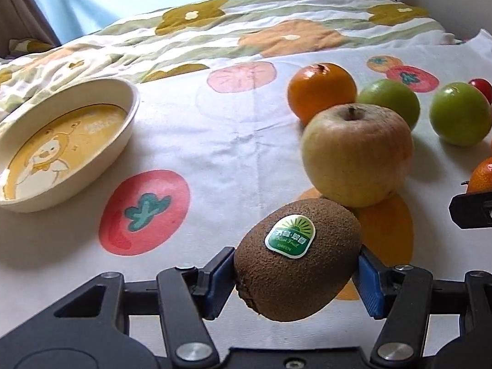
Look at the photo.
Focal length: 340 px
Is the brown kiwi wider than a width of 3 cm? -> Yes
Where the yellowish apple at <355, 149> currently is, that's where the fruit-print cloth at <210, 159> should go; what's the move in the camera's left/right, up/down and forward/back directions? Measure in centimeters. A rough figure will do. -> Right: 10 cm, then up: 0 cm, then back: 8 cm
With respect to the yellowish apple, where is the brown kiwi in depth from the camera: closer or farther? -> Closer
Which direction, right or left, gets the brown kiwi over to the fruit-print cloth at <210, 159>? -> Left
Is the yellowish apple narrow enough for the robot's fingers, which open to 10 cm? -> Yes
Looking at the frame, which way is the yellowish apple from the brown kiwi, up or down? -> Up
